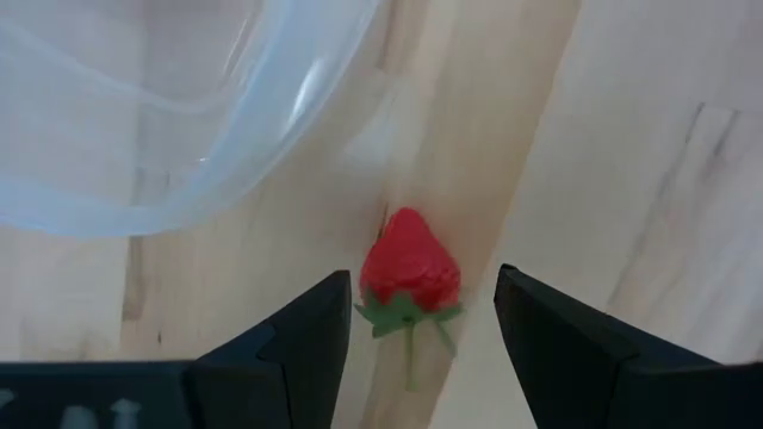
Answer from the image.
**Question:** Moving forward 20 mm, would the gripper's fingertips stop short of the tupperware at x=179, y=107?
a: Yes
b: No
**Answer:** a: Yes

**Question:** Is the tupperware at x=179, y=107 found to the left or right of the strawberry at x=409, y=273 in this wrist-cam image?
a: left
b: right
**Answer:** a: left

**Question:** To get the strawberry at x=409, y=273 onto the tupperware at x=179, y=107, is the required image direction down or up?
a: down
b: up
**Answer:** b: up

